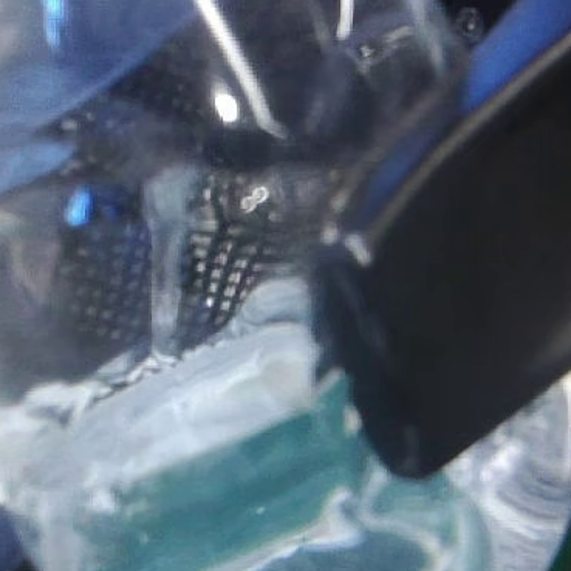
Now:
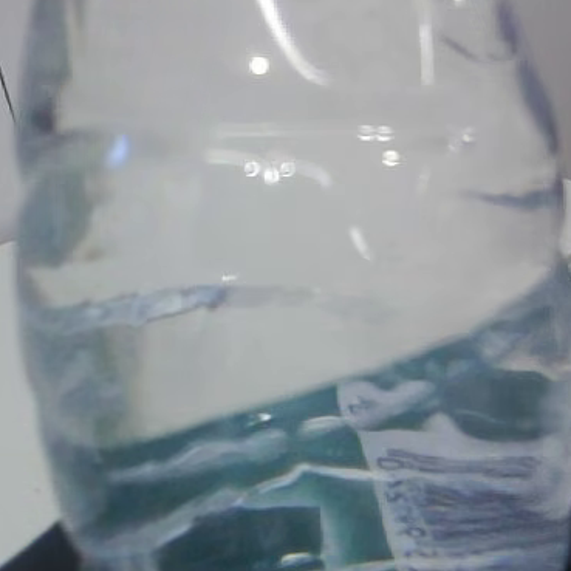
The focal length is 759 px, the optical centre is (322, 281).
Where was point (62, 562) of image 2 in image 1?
on the gripper
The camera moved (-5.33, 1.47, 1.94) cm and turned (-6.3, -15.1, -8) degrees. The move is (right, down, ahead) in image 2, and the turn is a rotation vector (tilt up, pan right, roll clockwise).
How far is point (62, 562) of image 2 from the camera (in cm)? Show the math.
Match in image 1: it moves with the camera, so can't triangulate
Depth by eye ≈ 8.2 cm
